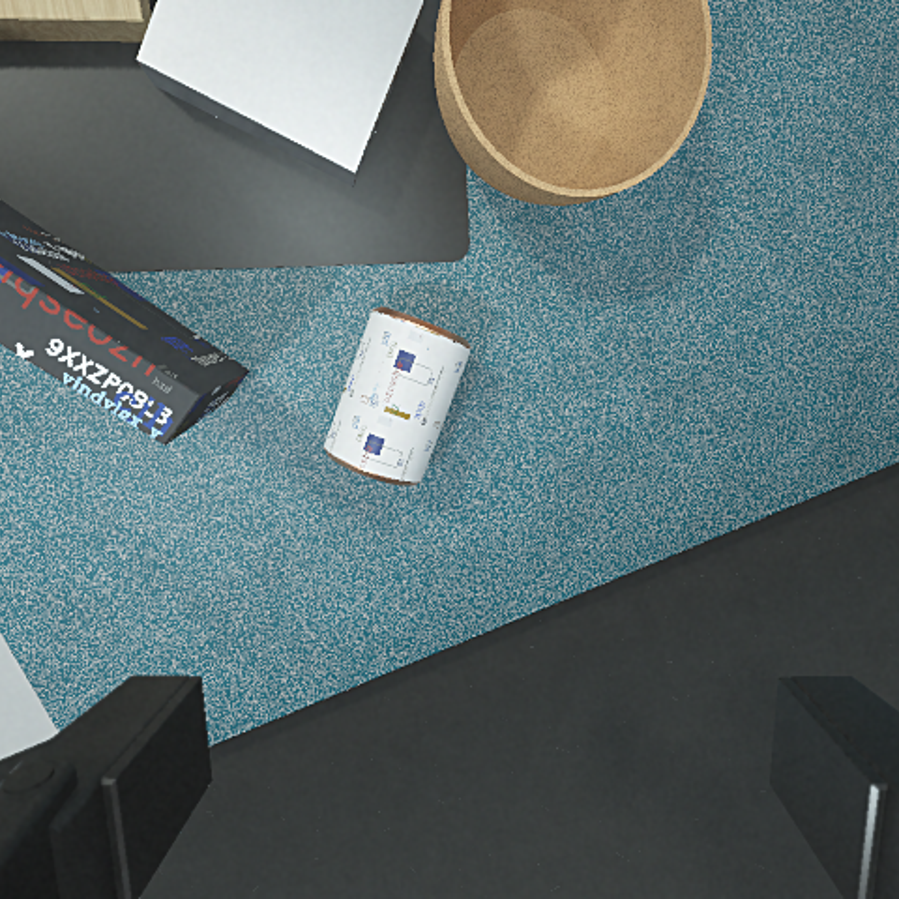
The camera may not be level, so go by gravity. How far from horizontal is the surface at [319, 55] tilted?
~0 degrees.
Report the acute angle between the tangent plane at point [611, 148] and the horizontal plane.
~68 degrees.
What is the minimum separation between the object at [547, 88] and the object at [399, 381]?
~9.8 centimetres.
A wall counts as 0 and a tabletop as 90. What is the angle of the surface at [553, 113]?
~90 degrees.
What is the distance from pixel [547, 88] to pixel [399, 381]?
~24.7 centimetres.
